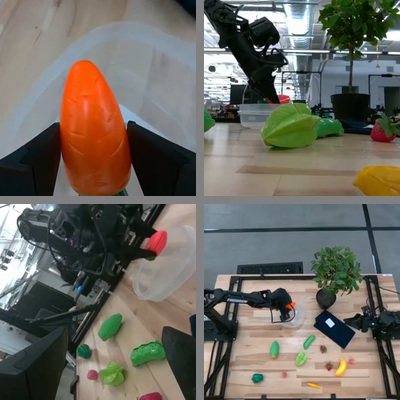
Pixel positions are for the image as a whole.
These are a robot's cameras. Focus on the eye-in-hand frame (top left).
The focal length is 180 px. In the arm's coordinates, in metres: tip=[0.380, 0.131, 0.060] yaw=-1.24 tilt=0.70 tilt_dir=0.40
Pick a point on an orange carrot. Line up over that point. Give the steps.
Orange carrot: pixel (94, 128)
Going straight down, the gripper lands at: (93, 130)
Gap right in the picture ≈ 0.000 m
Gap up in the picture ≈ -0.004 m
Picture right, in the arm's axes = (cos(yaw), sin(yaw)) = (cos(-1.24), sin(-1.24)) = (0.325, -0.946)
Picture up, in the arm's axes = (-sin(yaw), cos(yaw)) = (0.946, 0.325)
Move = gap right · picture right + gap up · picture up = 0.000 · (0.325, -0.946) + (-0.004) · (0.946, 0.325) = (-0.004, -0.001) m
New position = tip + move = (0.380, 0.131) + (-0.004, -0.001) = (0.376, 0.130) m
Distance to move = √((-0.004)² + (-0.001)²) = 0.004 m
Lined up to begin with (within 0.02 m)? 0.004 < 0.02, so yes
